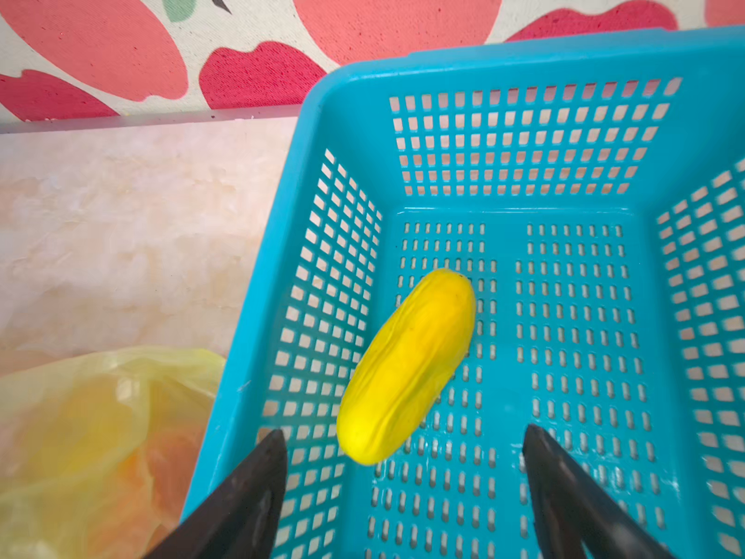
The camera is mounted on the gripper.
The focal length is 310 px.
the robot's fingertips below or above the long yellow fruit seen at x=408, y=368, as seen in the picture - Below.
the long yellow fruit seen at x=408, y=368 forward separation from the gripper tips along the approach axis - 6.9 cm.
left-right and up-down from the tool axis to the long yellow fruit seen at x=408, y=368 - Right by 0.2 cm / down by 3.4 cm.
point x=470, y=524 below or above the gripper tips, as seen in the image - Below.
